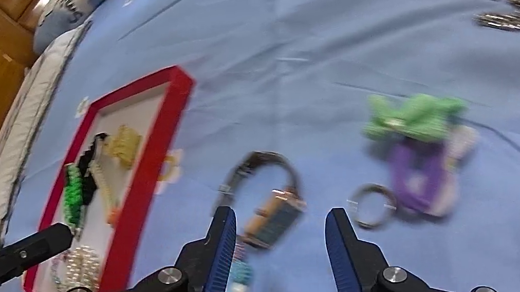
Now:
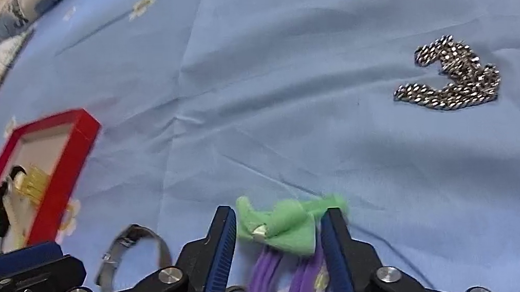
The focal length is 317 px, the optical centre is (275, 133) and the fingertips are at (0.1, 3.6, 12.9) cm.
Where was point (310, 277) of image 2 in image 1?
[443, 162]
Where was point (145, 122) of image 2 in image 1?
[244, 70]
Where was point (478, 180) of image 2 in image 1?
out of view
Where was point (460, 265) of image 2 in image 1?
out of view
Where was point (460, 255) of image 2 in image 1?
out of view
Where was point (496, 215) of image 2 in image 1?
out of view
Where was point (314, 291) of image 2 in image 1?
[449, 173]
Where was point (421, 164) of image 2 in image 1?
[511, 72]
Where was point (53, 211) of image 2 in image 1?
[150, 165]
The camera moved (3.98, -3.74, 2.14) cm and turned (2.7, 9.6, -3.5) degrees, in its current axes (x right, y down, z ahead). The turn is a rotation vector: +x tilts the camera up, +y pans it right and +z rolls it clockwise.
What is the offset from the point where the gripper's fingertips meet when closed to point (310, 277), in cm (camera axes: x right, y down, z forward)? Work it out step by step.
In image 1: (443, 162)
Lens distortion: too large to triangulate
Depth by eye ≈ 12.3 cm
Right of the camera ≈ 1.5 cm
Down from the camera ≈ 6.1 cm
From the fingertips = (right, down, depth) - fingertips = (1.5, 6.1, 12.3) - (0.1, 3.6, 12.9) = (1.4, 2.5, -0.6) cm
Between the fingers? no
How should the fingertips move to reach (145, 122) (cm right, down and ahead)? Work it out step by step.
In image 1: (244, 70)
Lens distortion: too large to triangulate
Depth by eye ≈ 24.7 cm
Right of the camera ≈ -10.8 cm
Down from the camera ≈ -1.0 cm
From the fingertips = (right, down, depth) - fingertips = (-10.8, -1.0, 24.7) - (0.1, 3.6, 12.9) = (-10.9, -4.6, 11.8) cm
Between the fingers? no
